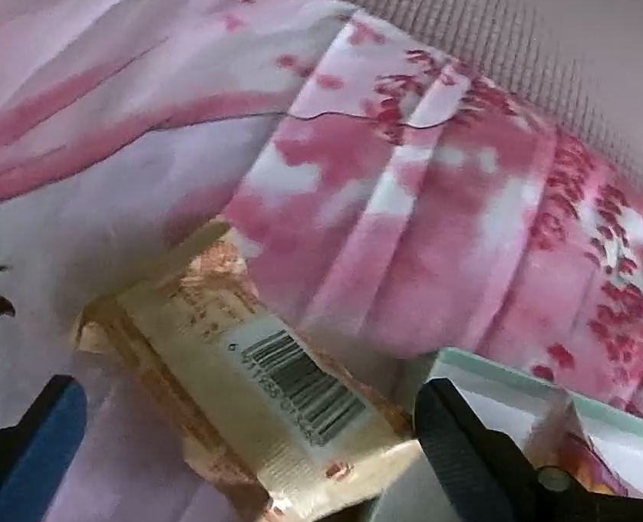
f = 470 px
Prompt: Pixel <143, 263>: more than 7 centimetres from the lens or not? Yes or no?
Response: Yes

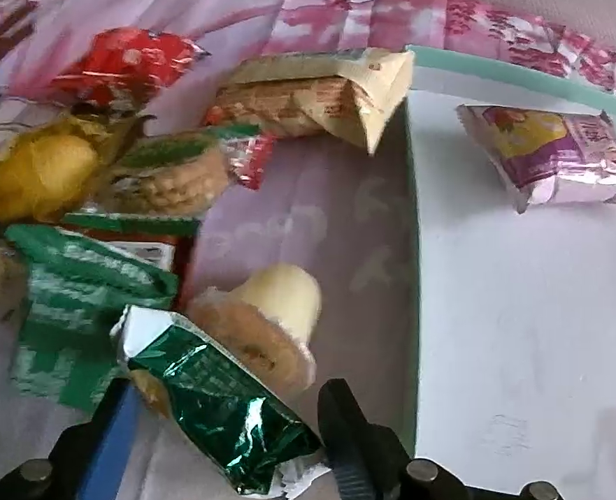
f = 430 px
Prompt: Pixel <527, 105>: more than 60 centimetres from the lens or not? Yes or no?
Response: No

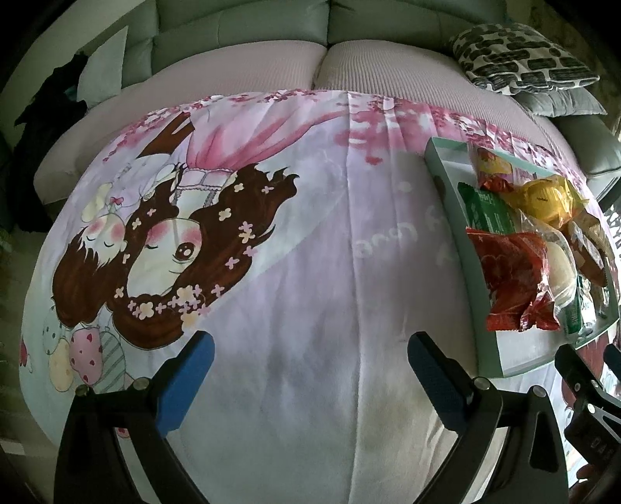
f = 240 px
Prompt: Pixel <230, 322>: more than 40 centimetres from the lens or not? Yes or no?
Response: No

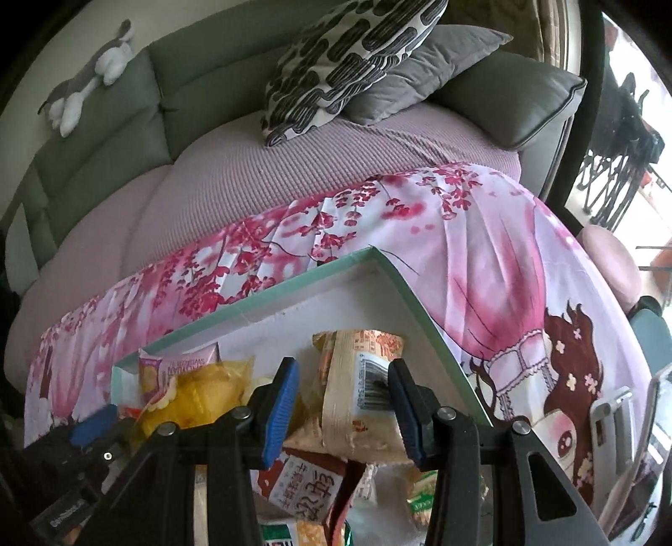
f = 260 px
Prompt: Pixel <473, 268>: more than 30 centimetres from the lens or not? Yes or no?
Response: No

